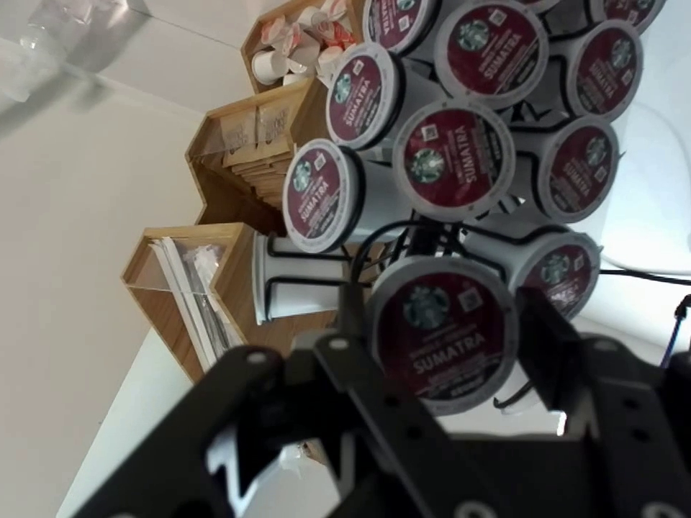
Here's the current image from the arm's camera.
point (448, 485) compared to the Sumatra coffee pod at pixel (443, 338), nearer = point (448, 485)
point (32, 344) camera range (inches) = 21.5
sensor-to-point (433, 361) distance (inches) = 6.0
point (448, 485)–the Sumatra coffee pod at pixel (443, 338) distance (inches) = 3.2
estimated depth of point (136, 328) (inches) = 22.5
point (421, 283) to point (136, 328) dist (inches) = 19.4
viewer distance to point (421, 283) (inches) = 5.9
